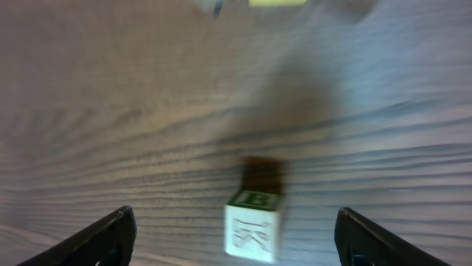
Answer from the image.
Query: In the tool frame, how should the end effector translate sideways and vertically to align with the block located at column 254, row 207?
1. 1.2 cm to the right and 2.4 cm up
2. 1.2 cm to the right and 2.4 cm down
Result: 2
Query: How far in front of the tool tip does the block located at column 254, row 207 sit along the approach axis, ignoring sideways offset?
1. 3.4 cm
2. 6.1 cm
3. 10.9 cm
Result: 1
